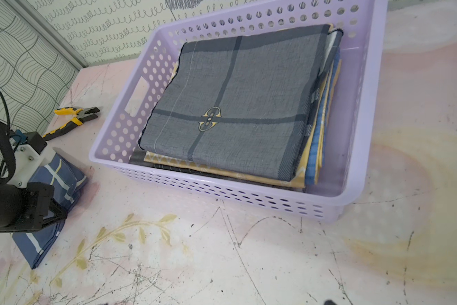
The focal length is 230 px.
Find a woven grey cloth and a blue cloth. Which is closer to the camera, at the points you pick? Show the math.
Woven grey cloth: pixel (231, 114), depth ≈ 29.6 cm
Blue cloth: pixel (310, 173), depth ≈ 23.5 cm
Compare the depths: 23.5 < 29.6
Answer: blue cloth
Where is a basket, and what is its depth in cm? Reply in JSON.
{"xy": [349, 4], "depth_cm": 28.0}
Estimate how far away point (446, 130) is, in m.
0.240
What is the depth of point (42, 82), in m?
0.636
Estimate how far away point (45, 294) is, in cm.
38.2
